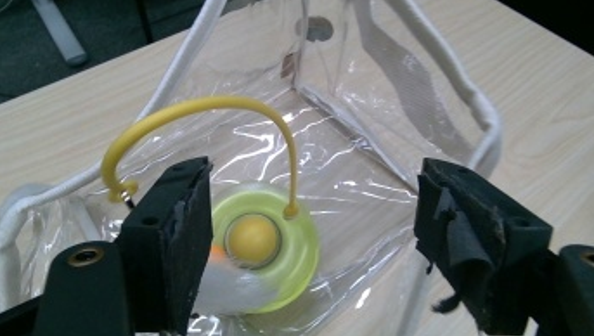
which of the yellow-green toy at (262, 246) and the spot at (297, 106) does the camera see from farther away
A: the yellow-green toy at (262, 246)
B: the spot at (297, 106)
B
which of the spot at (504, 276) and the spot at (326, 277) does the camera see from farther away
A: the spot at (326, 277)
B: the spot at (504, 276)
A
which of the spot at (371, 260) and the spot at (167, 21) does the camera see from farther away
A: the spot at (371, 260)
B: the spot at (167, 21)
B
